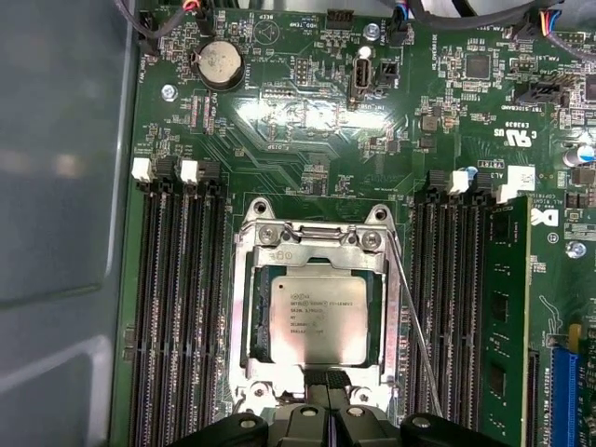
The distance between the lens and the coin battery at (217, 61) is 17 cm.
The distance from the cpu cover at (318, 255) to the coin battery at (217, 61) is 10 cm.
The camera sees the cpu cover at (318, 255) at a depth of 16 cm.
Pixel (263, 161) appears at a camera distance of 17 cm.
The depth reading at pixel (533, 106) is 17 cm.
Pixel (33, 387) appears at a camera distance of 12 cm.
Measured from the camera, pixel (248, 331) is 16 cm away.
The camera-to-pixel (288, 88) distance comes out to 17 cm.
